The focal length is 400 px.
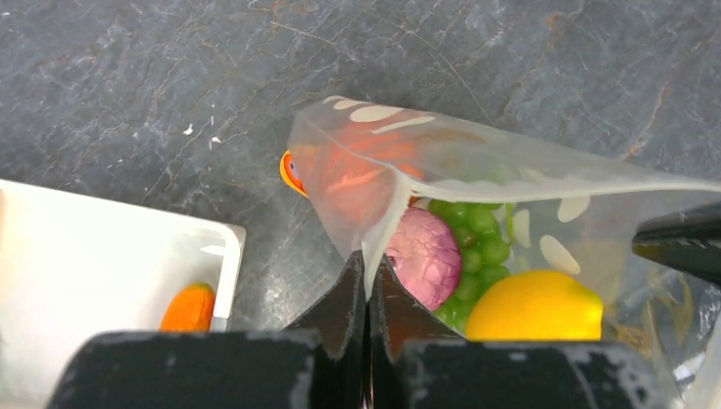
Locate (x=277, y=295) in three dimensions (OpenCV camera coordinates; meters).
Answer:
(-0.075, 0.083, 0.370)

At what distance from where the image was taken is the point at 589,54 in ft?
1.235

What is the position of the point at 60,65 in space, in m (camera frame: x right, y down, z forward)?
(-0.260, -0.120, 0.356)

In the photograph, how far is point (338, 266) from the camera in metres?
0.371

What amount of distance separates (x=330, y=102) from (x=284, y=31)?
8.3 cm

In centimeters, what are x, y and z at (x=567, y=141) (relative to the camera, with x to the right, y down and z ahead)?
(19.8, -6.1, 37.8)

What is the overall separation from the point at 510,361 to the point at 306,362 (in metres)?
0.017

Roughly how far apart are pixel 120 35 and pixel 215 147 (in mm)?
126

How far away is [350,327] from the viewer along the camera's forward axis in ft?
0.262

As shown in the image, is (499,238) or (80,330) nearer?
(499,238)

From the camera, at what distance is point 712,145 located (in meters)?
0.385

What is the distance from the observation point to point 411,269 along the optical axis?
0.804 feet

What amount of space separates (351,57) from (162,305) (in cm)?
27.9

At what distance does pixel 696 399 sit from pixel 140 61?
1.458ft

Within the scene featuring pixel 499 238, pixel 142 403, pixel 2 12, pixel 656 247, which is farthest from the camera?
pixel 2 12

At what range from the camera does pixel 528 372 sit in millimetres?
31

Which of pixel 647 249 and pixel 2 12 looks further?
pixel 2 12

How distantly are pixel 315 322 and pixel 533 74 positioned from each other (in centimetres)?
37.0

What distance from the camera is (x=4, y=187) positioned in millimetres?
295

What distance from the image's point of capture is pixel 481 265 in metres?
0.267

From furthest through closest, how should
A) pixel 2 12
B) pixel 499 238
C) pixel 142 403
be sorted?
pixel 2 12
pixel 499 238
pixel 142 403

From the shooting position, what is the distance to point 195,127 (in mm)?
362
